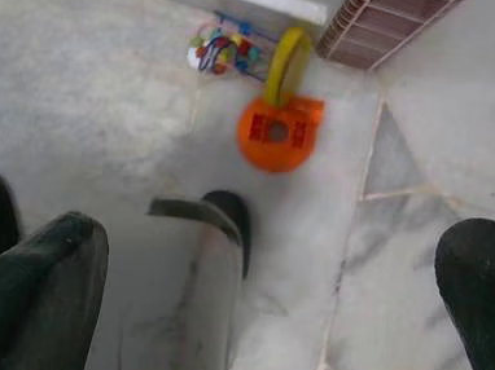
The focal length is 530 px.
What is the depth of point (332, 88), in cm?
60.2
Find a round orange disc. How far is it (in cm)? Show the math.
Location: (276, 136)
Edges: (237, 134), (316, 134)
Span in pixels = 316 - 237 = 79 px
Real span ≈ 9.0 cm
Depth = focal length · real span / span in pixels = 530 · 9.0 / 79 = 60.4 cm
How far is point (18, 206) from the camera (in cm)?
63.7
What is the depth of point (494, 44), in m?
0.59
